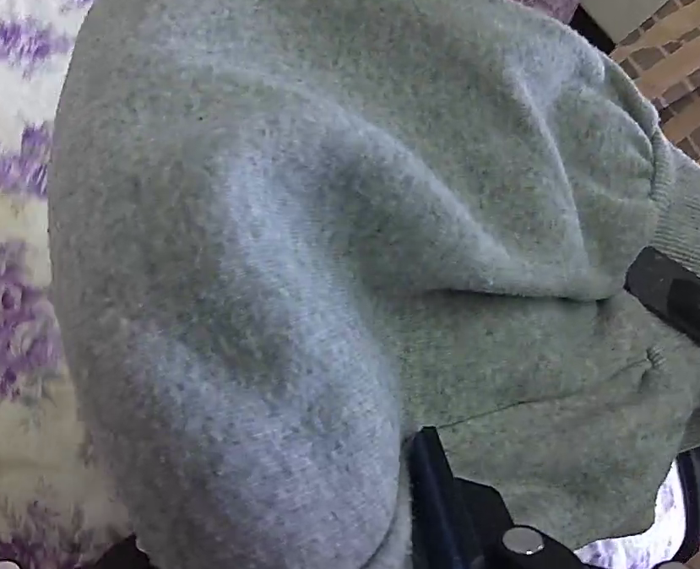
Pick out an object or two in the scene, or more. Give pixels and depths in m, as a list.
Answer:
- grey sweatpants [328,231]: 0.100 m

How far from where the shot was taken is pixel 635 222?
159 millimetres

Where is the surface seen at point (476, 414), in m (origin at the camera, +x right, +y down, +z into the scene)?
(0.031, 0.031, 0.122)

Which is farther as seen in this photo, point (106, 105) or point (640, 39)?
point (640, 39)

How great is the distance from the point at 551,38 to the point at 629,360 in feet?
0.328

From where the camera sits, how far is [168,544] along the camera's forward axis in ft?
0.213

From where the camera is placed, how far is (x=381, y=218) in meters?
0.106

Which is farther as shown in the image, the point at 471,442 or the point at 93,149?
the point at 471,442

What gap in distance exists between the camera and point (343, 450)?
0.079m

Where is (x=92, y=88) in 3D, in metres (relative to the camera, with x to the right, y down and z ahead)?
(-0.051, -0.040, 0.090)

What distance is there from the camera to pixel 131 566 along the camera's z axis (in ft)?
0.219

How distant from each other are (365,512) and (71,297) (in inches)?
2.32

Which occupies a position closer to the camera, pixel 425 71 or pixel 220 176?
pixel 220 176

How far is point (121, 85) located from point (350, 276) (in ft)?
0.197

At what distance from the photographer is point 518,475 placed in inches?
4.54

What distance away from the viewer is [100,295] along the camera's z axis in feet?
0.243

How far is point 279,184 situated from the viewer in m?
0.090

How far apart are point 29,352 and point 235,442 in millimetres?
150
